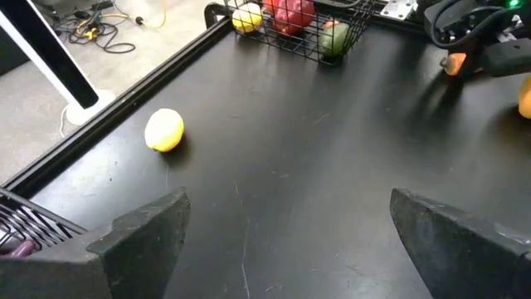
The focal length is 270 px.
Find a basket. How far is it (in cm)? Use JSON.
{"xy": [321, 41], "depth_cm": 48.2}
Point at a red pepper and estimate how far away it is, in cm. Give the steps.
Location: (288, 24)
Opposite edges: (274, 17), (313, 17)
Span in pixels = 313 - 274 = 39 px
Physical span ≈ 7.7 cm
Distance = focal length · physical span / span in pixels = 270 · 7.7 / 39 = 53.3 cm
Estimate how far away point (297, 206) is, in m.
0.332
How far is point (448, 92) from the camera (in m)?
0.436
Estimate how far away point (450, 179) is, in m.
0.341
